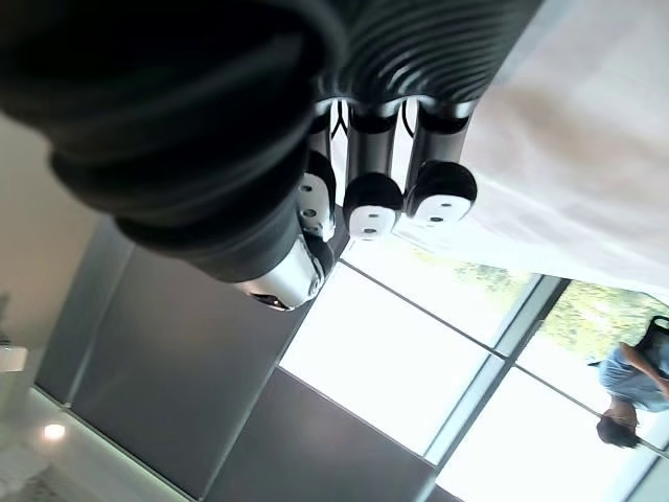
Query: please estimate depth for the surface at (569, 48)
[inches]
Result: The range from the camera to the surface at (569, 48) is 7.4 in.
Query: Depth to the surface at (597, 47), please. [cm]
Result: The z-distance from the camera to the surface at (597, 47) is 18.0 cm.
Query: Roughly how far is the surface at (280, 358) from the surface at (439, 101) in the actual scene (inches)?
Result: The vector from the surface at (280, 358) to the surface at (439, 101) has a length of 86.5 in.
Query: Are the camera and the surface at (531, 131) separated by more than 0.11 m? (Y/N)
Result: Y
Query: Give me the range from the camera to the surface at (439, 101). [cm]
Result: Along the camera's viewing axis, the surface at (439, 101) is 8.7 cm out.
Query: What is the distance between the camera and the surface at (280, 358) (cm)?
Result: The surface at (280, 358) lies at roughly 214.3 cm from the camera.
